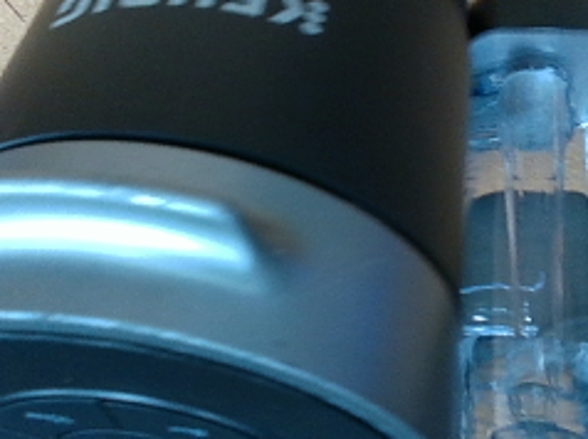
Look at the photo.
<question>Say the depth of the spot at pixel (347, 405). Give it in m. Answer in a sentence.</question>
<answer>The estimated depth of the spot at pixel (347, 405) from the camera is 0.118m.</answer>
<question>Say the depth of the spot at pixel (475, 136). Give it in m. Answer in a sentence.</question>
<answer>The estimated depth of the spot at pixel (475, 136) from the camera is 0.369m.</answer>
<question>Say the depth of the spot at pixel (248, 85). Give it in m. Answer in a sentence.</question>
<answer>The estimated depth of the spot at pixel (248, 85) from the camera is 0.136m.</answer>
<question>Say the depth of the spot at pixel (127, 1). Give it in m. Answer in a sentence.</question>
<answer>The estimated depth of the spot at pixel (127, 1) from the camera is 0.150m.</answer>
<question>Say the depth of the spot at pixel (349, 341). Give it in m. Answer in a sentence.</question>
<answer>The estimated depth of the spot at pixel (349, 341) from the camera is 0.118m.</answer>
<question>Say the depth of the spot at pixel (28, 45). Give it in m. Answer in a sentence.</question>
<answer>The estimated depth of the spot at pixel (28, 45) from the camera is 0.159m.</answer>
